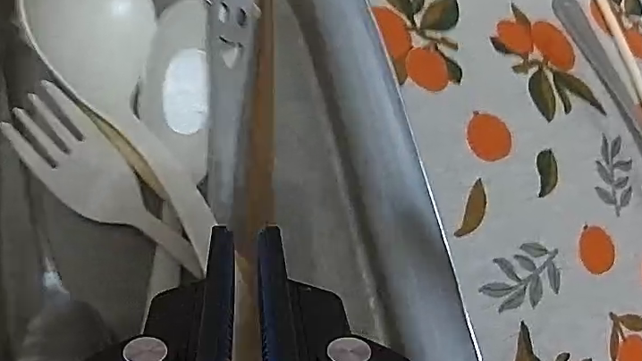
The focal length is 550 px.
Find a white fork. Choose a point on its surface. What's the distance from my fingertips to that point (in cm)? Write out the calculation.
Where the fingertips would meet: pixel (246, 250), depth ≈ 13.1 cm
White fork: pixel (61, 144), depth ≈ 16.0 cm
Forward = object depth − fingertip depth = 16.0 − 13.1 = 2.9 cm
Right of the fingertips ≈ -5.6 cm
Down from the fingertips ≈ -2.4 cm
Straight-line distance = √(forward² + right² + down²) = √(2.9² + (-5.6)² + (-2.4)²) = 6.7 cm
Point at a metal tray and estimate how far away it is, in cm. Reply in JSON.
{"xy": [374, 54], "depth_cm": 15.3}
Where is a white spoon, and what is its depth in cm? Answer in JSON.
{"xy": [83, 10], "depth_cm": 17.6}
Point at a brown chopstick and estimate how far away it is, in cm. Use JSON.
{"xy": [259, 81], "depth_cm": 18.4}
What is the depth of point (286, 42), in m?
0.208
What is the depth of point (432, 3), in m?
0.231
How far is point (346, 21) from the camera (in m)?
0.172
